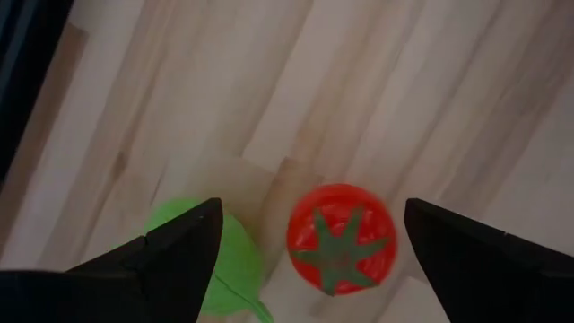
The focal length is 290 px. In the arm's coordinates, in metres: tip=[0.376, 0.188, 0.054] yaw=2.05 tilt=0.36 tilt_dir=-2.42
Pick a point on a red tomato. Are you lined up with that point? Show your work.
Red tomato: at (342, 238)
Spot straight below the gripper: (315, 206)
Gap right in the image: about 0.011 m
Gap up in the image: about -0.014 m
Image right, in the arm's axes = (cos(yaw), sin(yaw)) = (cos(2.05), sin(2.05)) = (-0.461, 0.887)
Image up, in the arm's axes = (-sin(yaw), cos(yaw)) = (-0.887, -0.461)
Move = gap right * image right + gap up * image up = 0.011 * (-0.461, 0.887) + (-0.014) * (-0.887, -0.461) = (0.007, 0.016) m
Goal = tip + move = (0.376, 0.188) + (0.007, 0.016) = (0.383, 0.204) m
Length of the move = sqrt(0.007^2 + 0.016^2) = 0.017 m
Lined up (within 0.02 m)? 0.017 < 0.02, so yes
